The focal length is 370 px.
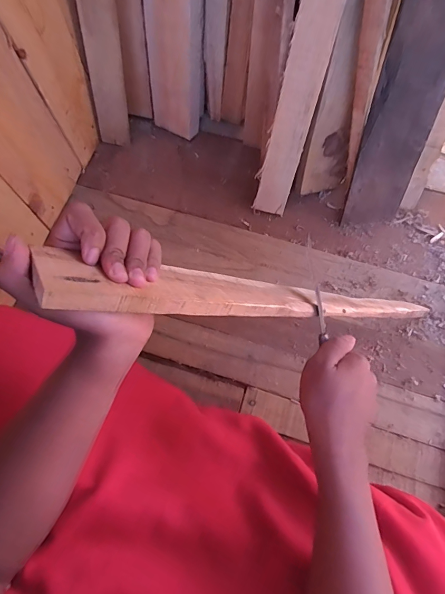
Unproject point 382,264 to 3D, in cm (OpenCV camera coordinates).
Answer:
(28.9, -5.9, 67.7)

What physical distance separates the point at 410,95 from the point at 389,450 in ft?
1.66

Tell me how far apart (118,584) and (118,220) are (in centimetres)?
33.7

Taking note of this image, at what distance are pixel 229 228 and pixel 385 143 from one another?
0.29 m

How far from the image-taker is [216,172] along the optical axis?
741 millimetres

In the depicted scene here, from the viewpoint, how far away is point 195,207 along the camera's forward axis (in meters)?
0.71

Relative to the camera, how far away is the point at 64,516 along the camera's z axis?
14.45 inches

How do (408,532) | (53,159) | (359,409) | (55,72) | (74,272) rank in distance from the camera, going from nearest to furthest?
(74,272), (359,409), (408,532), (55,72), (53,159)

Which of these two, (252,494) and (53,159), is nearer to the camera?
(252,494)

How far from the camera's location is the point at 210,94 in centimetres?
74.0

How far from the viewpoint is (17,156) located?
570 mm

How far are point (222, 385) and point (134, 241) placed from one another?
34.8 centimetres

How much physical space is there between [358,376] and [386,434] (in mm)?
243

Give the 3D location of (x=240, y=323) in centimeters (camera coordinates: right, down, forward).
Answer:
(3.0, 4.4, 61.5)

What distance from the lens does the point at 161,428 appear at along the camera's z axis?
1.566 ft

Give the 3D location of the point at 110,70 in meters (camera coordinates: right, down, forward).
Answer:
(-0.198, -0.399, 0.662)

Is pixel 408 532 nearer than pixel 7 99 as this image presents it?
Yes

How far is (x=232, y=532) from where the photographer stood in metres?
0.41

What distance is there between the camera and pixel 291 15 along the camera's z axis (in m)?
0.51

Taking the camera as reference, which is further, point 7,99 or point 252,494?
point 7,99

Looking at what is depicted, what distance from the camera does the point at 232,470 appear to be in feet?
1.55

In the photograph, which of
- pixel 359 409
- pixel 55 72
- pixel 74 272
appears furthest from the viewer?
pixel 55 72

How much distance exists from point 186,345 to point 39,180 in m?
0.37
